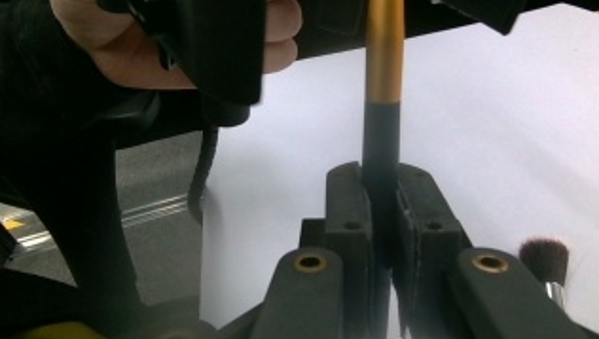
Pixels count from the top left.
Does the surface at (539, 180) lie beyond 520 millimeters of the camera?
nope
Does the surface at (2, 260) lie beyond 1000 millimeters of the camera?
yep
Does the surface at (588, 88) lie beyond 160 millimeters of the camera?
yep
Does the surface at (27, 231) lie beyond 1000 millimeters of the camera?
yep
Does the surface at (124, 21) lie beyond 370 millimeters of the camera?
nope
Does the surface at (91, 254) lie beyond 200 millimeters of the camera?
yep
